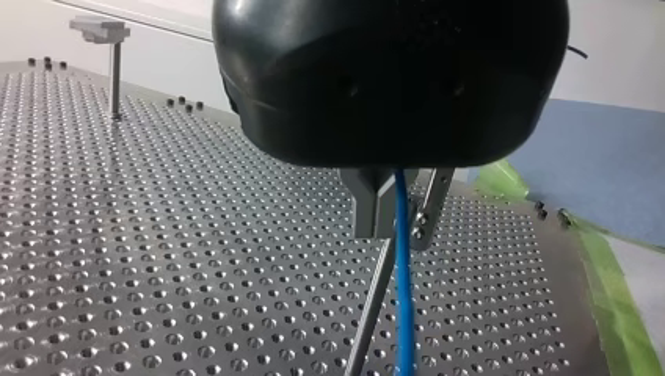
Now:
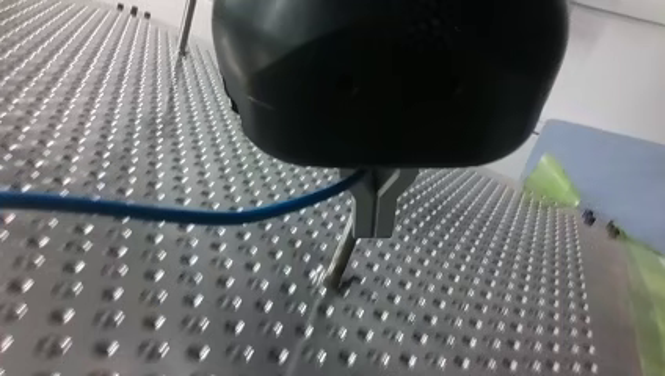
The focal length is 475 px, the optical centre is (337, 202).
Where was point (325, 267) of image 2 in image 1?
out of view
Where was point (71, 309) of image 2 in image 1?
out of view
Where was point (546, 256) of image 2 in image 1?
[514, 282]
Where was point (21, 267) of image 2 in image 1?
out of view
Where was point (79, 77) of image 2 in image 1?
[23, 197]
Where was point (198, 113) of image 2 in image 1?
[155, 204]
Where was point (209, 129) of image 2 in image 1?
[172, 225]
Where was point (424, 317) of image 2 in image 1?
out of view
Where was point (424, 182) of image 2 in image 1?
hidden
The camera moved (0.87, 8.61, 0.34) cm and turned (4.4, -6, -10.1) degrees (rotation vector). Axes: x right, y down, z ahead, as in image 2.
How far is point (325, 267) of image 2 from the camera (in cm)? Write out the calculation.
Same point in image 1: out of view, so can't triangulate
Depth ≈ 24.2 cm
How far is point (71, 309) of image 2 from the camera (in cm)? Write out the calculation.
Same point in image 1: out of view, so can't triangulate
Depth ≈ 15.8 cm
